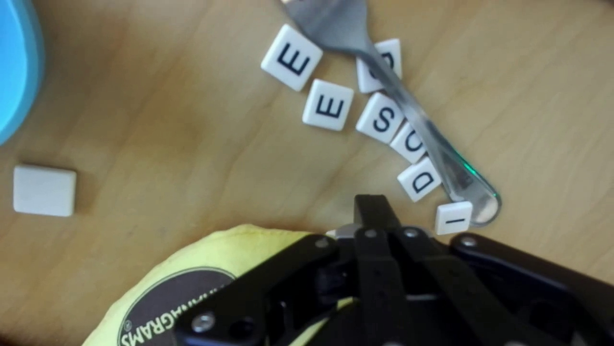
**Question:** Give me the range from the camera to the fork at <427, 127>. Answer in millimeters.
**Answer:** 161

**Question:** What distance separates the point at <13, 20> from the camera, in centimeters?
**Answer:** 8.7

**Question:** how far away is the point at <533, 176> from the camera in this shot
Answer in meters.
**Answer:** 0.206

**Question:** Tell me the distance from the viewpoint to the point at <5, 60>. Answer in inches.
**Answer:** 3.8

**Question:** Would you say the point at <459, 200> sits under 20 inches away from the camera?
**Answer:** yep

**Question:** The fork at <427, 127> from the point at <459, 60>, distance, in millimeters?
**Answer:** 34

